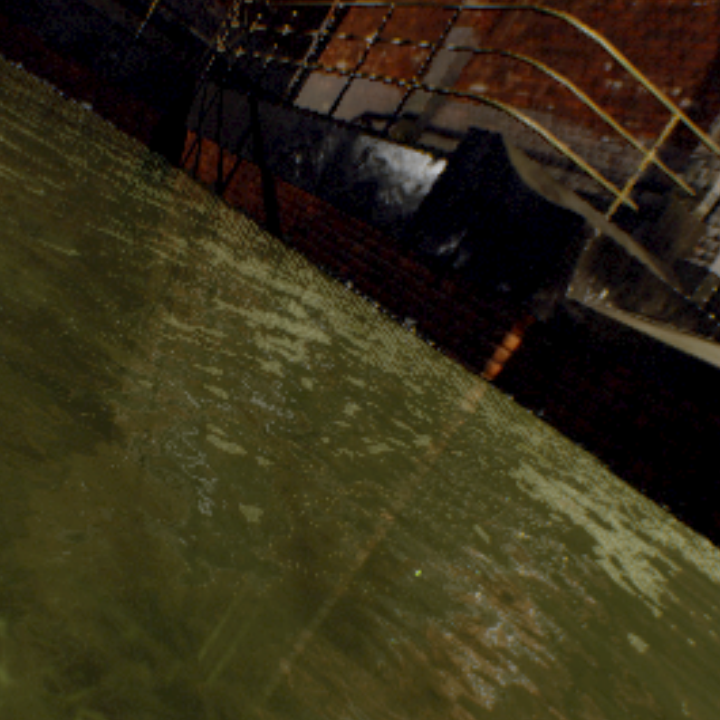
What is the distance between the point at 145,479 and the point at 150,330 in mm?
2306

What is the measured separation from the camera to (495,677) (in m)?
4.80

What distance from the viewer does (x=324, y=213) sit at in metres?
8.16

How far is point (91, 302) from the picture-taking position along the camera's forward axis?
1270 cm

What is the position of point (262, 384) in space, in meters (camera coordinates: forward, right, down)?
(7.70, -0.92, 0.24)

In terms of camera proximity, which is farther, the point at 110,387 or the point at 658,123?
the point at 110,387

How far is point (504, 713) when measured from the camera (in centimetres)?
466

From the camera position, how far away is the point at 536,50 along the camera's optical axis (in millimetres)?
10814

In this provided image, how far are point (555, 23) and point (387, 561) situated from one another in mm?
7480

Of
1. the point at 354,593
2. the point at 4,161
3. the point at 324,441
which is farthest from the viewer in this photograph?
the point at 4,161

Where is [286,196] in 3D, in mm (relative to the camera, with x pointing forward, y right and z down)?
(8947, -811, -1639)

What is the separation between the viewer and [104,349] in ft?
37.3

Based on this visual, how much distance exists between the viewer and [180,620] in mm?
7005

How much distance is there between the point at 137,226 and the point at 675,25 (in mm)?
7205

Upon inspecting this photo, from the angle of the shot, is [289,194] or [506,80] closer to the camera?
[289,194]

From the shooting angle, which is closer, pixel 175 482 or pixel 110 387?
pixel 175 482

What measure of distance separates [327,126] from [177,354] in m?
2.87

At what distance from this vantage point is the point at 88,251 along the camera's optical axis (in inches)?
516

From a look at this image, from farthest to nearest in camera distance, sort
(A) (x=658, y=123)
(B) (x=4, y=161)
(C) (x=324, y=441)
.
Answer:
(B) (x=4, y=161), (A) (x=658, y=123), (C) (x=324, y=441)

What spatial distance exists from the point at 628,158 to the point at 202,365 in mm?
4589

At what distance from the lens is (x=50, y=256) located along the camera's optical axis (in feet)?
42.3

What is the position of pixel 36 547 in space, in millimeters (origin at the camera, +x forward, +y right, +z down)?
(7701, -3048, 1765)

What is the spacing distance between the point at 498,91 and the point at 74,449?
21.9 feet
